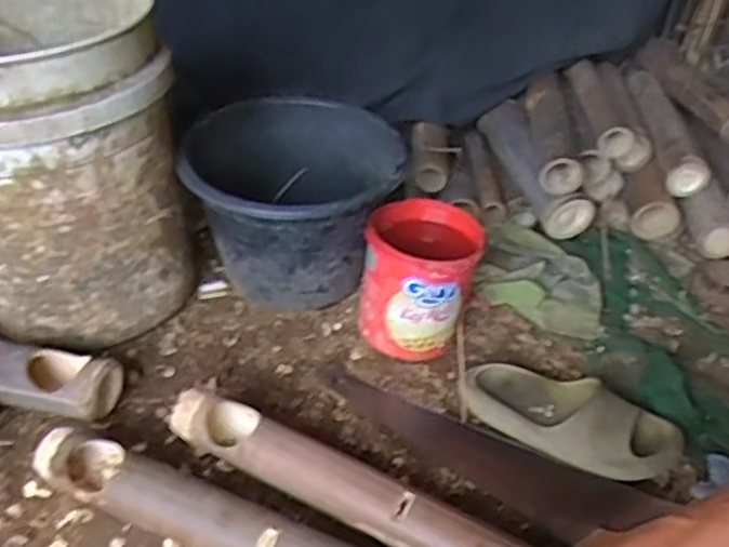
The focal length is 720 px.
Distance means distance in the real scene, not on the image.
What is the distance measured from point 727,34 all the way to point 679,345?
0.847 meters

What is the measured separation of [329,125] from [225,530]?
54.3 cm

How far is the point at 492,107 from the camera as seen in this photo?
120.4 centimetres

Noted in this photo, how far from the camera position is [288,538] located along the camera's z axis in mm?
645

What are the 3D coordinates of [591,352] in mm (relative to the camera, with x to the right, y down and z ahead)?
(296, 104, 944)

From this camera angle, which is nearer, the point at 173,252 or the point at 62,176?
the point at 62,176

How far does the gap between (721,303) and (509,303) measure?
0.312 m

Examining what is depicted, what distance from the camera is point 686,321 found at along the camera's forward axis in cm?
101.4

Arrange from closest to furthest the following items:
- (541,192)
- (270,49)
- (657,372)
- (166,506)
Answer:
(166,506) → (657,372) → (541,192) → (270,49)

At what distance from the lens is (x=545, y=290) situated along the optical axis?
1009mm

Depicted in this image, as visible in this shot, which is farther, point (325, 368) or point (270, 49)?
point (270, 49)

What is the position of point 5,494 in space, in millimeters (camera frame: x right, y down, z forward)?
(-359, 222, 725)

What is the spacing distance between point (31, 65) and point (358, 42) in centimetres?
69.0

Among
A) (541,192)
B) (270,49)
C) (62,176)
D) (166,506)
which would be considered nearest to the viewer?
(166,506)

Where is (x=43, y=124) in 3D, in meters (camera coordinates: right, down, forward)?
(-0.309, -0.143, 0.697)

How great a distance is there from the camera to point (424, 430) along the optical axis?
0.819 metres

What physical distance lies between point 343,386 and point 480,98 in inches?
23.42

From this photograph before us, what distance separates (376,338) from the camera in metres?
0.910

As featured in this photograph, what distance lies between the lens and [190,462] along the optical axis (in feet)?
2.531

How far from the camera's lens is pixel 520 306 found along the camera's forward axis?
99.8 cm

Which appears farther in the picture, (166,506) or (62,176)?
(62,176)

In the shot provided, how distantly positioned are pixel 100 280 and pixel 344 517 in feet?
1.287

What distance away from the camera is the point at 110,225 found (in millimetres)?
806
